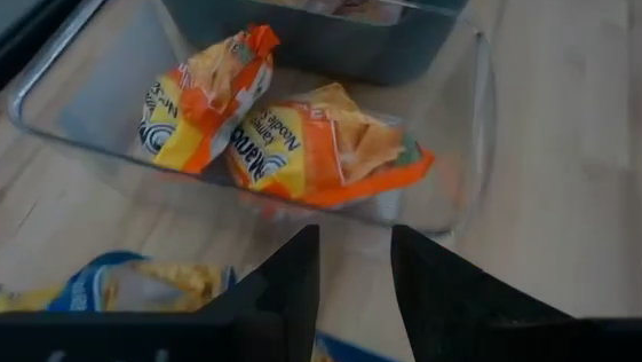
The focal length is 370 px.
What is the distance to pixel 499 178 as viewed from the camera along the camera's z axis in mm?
299

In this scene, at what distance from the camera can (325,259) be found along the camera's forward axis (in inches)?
10.07

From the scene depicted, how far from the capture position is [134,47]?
0.333 metres

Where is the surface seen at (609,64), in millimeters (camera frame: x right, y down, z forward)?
(300, -121, 376)

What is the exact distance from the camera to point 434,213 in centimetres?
27.9

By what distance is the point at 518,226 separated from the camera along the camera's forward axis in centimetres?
27.9

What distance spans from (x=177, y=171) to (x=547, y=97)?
1.101 feet

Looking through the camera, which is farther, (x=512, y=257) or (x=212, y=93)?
(x=512, y=257)

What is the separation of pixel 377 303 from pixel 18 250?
23.3cm

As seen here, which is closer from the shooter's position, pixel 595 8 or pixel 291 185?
pixel 291 185

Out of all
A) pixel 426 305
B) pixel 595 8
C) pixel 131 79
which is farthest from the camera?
pixel 595 8

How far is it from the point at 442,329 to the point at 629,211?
0.318 metres

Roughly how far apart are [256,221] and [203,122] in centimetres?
8.2

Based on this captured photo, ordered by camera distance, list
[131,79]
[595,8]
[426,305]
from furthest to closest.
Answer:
[595,8]
[131,79]
[426,305]

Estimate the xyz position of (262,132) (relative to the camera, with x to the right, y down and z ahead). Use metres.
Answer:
(-0.036, -0.030, 0.228)

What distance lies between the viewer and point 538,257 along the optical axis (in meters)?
0.268

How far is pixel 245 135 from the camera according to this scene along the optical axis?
0.234 m

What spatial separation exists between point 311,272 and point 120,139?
0.850 feet

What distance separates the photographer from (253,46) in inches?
7.91

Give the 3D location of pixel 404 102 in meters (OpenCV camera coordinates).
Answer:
(0.075, -0.070, 0.330)

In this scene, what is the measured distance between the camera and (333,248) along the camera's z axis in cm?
26.0

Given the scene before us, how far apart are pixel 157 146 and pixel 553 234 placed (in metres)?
0.287

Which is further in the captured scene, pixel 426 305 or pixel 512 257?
pixel 512 257
